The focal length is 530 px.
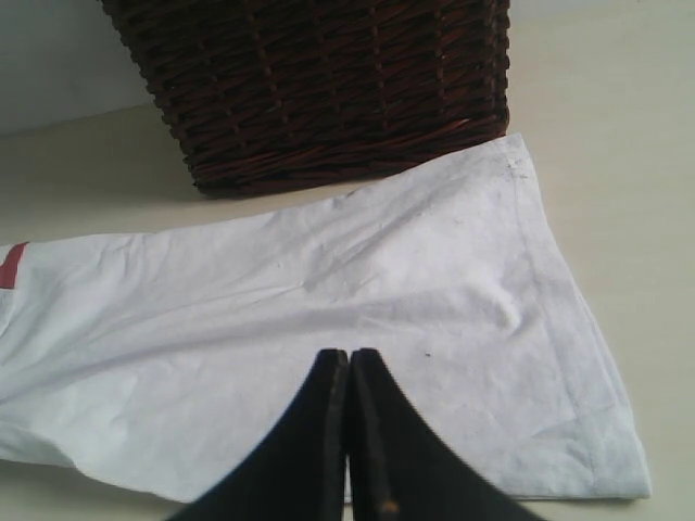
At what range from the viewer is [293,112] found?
42.5 centimetres

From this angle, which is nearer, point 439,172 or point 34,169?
point 439,172

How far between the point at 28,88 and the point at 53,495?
57.0 cm

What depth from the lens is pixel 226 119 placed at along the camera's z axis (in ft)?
1.421

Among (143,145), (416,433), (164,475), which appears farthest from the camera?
(143,145)

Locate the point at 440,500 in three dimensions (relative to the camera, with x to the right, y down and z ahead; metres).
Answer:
(0.011, 0.031, 0.064)

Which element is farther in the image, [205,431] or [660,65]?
[660,65]

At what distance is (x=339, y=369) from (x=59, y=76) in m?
0.715

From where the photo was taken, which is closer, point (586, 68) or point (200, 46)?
point (200, 46)

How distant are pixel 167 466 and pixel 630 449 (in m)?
0.231

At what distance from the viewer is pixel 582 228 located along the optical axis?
35.9 cm

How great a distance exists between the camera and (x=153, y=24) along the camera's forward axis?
385 mm

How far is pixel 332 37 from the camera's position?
0.382 metres

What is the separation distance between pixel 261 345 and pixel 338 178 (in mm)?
180

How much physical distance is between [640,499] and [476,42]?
0.300m

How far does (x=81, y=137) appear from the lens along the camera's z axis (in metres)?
0.661

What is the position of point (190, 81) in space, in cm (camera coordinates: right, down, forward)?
(-11.9, -12.1, 41.4)

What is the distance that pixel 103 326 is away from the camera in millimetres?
368

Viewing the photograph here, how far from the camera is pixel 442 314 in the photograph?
329 millimetres

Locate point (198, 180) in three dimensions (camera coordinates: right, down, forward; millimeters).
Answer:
(-131, -52, 479)

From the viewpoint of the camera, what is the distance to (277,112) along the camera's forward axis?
1.395 ft

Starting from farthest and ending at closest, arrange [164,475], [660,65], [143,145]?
[143,145]
[660,65]
[164,475]

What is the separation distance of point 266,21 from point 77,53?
15.65 inches
